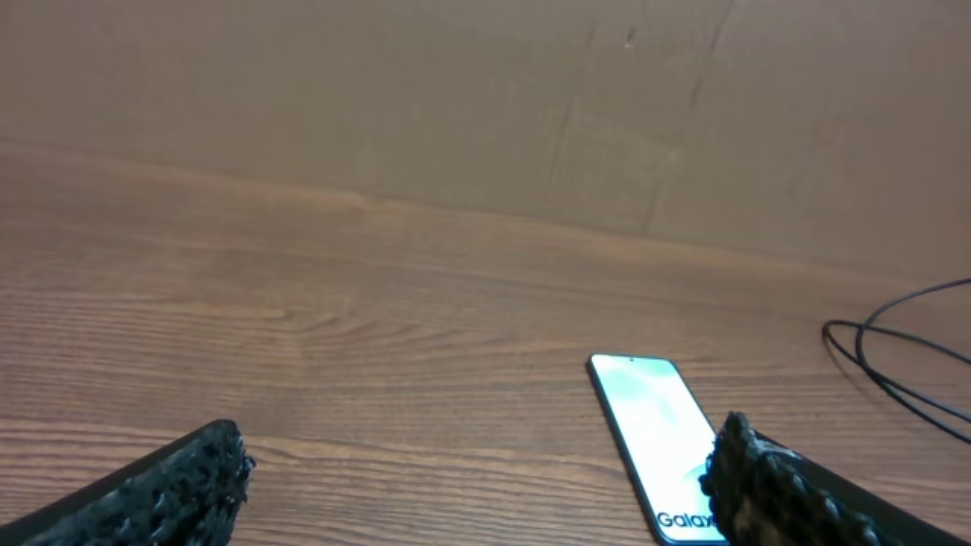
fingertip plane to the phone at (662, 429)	19 centimetres
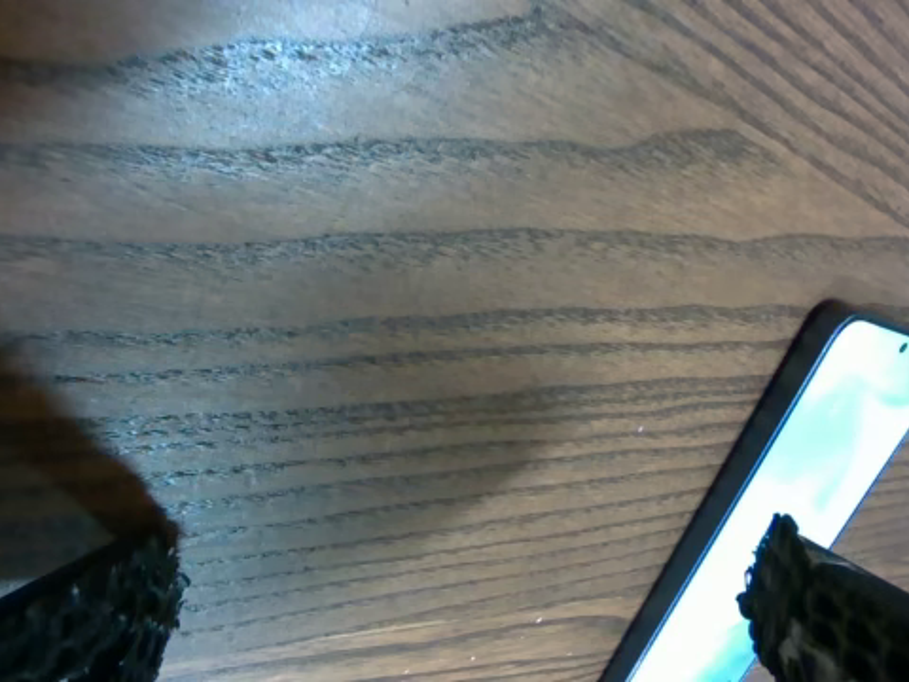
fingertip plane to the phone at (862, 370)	7 centimetres
